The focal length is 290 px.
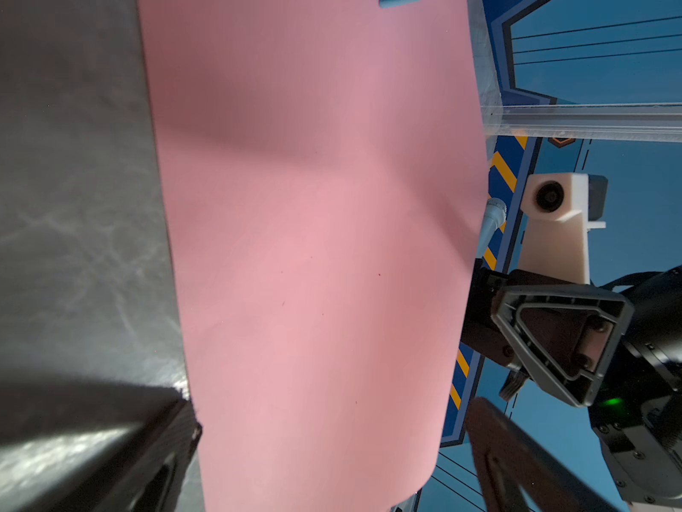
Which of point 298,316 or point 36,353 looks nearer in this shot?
point 36,353

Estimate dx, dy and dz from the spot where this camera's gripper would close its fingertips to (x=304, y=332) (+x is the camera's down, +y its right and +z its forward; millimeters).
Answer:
(-16, -14, 36)

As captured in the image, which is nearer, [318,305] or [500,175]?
[318,305]

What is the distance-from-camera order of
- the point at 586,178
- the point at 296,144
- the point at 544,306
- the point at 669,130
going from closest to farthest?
1. the point at 296,144
2. the point at 544,306
3. the point at 586,178
4. the point at 669,130

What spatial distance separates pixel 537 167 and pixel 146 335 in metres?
0.719

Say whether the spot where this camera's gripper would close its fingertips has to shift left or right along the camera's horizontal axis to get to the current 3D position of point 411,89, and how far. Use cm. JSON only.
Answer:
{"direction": "right", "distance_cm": 4.1}

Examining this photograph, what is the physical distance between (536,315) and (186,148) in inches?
7.75

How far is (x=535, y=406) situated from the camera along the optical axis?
0.638 meters

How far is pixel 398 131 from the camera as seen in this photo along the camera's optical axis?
154mm

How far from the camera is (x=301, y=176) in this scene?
11.0 centimetres

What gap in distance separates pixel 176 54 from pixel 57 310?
0.202 feet

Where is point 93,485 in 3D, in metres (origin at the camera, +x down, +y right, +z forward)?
(0.046, -0.053, 0.060)

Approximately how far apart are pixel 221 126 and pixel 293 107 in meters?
0.029

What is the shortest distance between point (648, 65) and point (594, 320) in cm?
42.3

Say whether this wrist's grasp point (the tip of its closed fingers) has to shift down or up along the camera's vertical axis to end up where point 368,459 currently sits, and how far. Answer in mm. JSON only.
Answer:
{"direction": "down", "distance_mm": 76}

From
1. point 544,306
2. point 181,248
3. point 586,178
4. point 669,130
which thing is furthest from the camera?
point 669,130

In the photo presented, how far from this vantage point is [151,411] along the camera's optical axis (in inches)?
3.37

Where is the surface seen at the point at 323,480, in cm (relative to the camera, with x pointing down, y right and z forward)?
(12.1, -1.1, 16.7)

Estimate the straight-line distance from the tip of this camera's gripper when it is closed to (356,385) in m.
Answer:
0.086

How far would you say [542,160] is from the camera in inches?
23.35

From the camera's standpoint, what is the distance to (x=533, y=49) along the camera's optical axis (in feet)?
1.246

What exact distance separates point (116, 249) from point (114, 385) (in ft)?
0.114

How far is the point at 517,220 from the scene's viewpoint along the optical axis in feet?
2.054

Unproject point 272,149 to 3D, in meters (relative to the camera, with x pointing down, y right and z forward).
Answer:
(-0.034, -0.024, 0.097)

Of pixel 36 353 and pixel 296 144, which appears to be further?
pixel 296 144

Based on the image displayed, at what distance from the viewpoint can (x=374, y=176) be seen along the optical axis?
147 millimetres

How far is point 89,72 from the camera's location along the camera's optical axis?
56 millimetres
